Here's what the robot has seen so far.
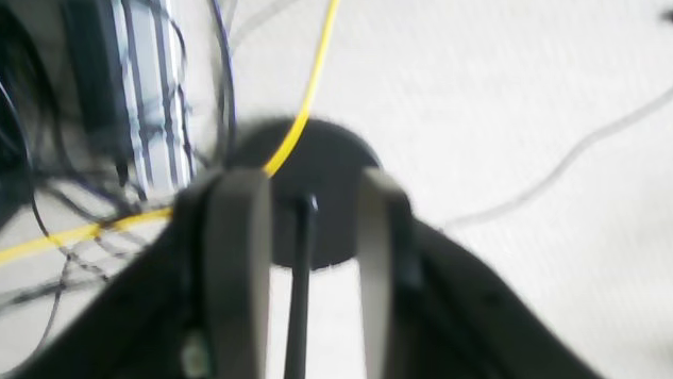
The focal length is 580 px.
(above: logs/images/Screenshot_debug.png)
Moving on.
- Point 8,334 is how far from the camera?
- 86.0cm.
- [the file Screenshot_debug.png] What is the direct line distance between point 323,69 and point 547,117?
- 27.9cm.
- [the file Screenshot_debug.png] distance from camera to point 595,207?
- 79.3cm.
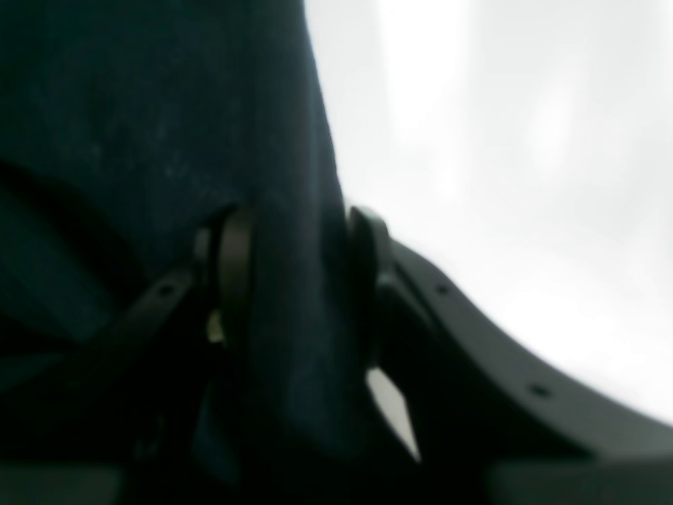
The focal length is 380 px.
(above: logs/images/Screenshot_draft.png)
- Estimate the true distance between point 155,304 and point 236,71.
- 7.1cm.
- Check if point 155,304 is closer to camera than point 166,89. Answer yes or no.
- Yes.
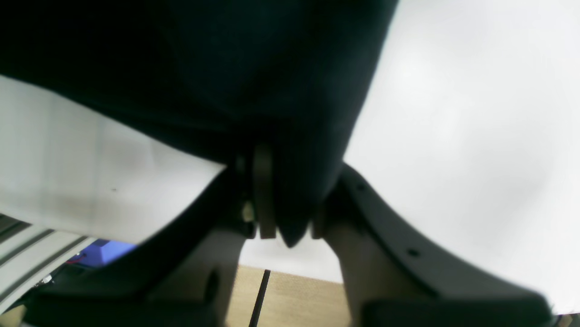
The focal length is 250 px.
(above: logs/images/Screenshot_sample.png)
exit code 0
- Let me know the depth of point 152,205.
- 13.5cm.
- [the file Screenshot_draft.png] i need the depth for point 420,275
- 8.3cm.
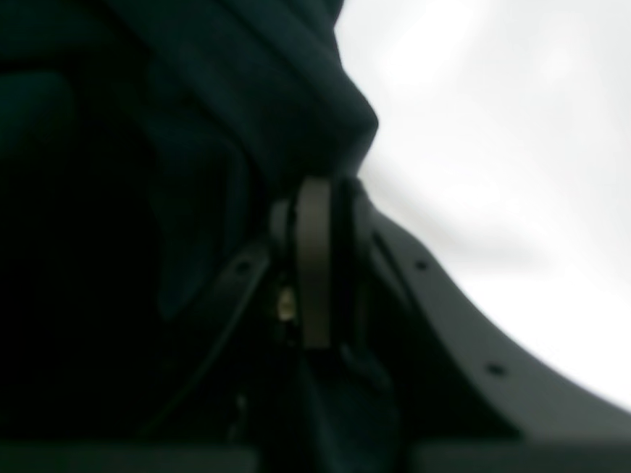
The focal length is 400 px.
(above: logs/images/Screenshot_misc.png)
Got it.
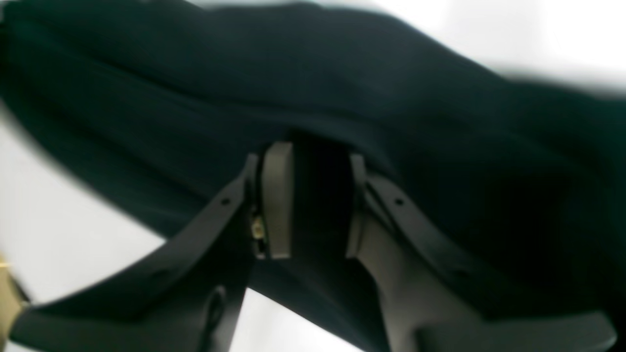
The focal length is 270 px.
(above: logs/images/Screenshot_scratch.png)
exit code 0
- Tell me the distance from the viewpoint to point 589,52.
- 14.2cm.
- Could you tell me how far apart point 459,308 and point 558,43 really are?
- 17.3cm.
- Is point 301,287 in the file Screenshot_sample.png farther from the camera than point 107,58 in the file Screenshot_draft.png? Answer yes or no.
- Yes.
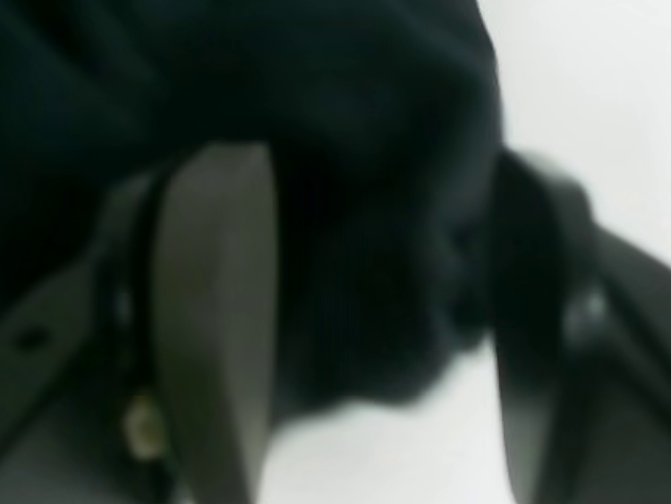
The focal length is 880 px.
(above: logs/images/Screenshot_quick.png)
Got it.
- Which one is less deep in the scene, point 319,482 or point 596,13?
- Point 319,482.
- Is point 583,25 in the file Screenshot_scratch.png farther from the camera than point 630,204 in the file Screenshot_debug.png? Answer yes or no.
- No.
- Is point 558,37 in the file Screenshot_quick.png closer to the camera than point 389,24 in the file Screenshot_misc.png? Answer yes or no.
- No.
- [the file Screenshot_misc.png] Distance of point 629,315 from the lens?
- 14.6cm.
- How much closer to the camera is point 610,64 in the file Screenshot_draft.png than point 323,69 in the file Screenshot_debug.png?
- 59.5cm.
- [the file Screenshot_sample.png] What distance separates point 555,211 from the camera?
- 11.9cm.
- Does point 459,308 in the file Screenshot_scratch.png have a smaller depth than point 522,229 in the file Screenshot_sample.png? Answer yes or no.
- Yes.
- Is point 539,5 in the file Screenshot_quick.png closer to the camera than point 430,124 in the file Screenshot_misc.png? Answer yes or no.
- No.
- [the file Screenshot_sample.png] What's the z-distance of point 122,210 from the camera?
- 13.7cm.
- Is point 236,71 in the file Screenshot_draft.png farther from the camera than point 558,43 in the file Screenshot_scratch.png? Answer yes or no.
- No.
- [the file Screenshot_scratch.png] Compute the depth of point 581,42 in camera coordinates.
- 14.2cm.
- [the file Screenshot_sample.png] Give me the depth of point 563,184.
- 11.5cm.
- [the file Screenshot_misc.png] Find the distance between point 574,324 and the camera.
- 14.7cm.
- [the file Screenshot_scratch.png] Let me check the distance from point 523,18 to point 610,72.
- 5.4cm.
